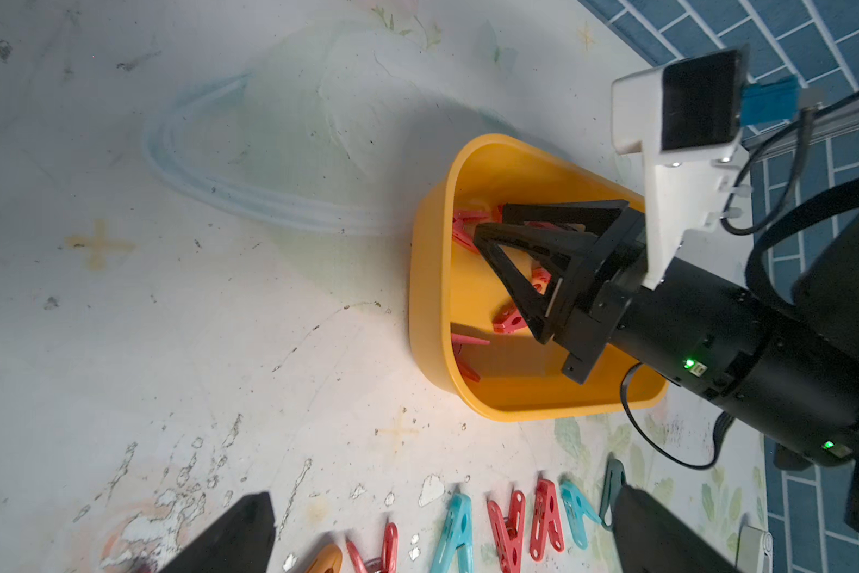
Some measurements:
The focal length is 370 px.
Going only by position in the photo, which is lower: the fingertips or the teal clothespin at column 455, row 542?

the teal clothespin at column 455, row 542

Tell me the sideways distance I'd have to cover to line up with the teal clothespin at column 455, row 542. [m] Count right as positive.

0.009

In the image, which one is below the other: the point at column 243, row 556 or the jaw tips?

the point at column 243, row 556

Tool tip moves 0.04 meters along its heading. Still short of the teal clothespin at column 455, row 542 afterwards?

yes

